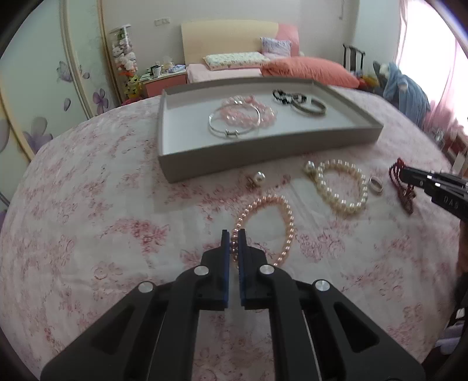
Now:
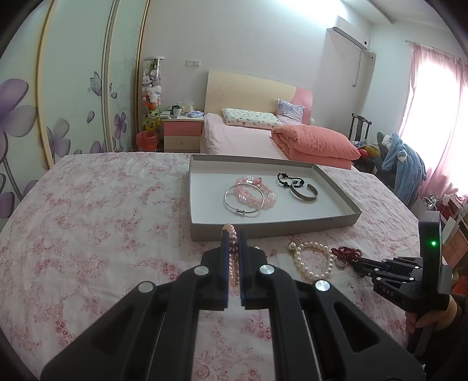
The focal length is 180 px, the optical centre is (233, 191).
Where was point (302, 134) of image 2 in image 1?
[294, 65]
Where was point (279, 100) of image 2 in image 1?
[263, 37]
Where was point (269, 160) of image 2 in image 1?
[260, 79]
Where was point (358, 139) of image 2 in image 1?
[354, 70]
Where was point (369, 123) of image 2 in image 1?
[363, 54]
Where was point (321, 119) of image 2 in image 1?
[311, 53]
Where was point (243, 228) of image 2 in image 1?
[235, 149]
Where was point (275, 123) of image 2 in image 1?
[263, 60]
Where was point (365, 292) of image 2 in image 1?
[410, 226]
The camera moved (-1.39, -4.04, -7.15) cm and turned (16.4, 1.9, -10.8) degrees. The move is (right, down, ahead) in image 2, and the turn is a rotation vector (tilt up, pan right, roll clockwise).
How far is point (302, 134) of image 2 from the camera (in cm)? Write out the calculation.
Match in image 1: (294, 65)
Lens distortion: too large to triangulate
Depth ~ 126.5 cm
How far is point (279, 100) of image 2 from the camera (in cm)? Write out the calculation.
Match in image 1: (263, 37)
Lens distortion: too large to triangulate
Depth ~ 206.3 cm
